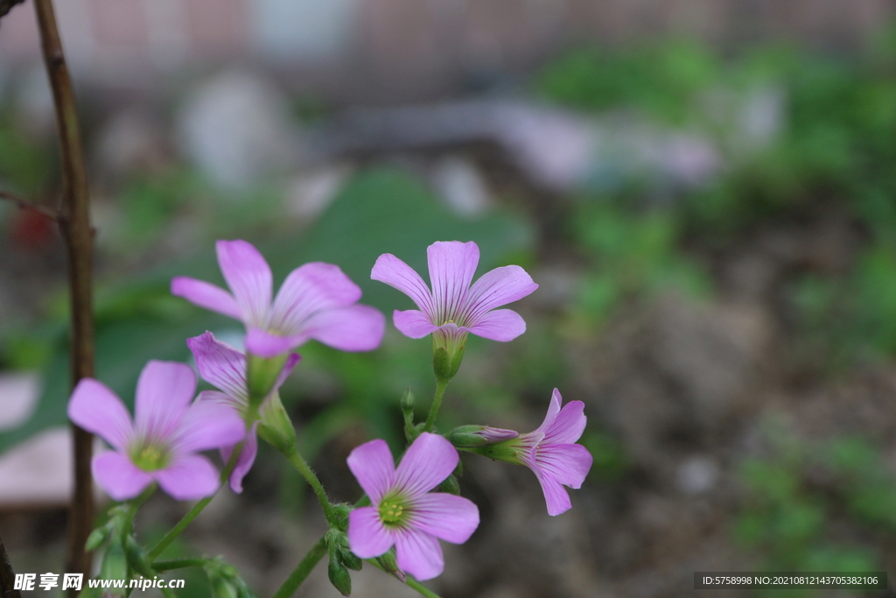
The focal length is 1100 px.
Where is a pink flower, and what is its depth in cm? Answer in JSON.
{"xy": [291, 306], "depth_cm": 9.4}
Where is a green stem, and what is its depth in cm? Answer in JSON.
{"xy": [194, 509], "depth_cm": 9.7}
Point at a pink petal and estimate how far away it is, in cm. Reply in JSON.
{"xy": [311, 295], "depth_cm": 9.4}
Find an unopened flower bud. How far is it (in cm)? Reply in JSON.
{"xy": [479, 436], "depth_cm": 9.9}
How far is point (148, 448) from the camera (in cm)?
9.0
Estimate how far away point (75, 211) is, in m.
0.13
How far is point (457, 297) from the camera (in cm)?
9.9
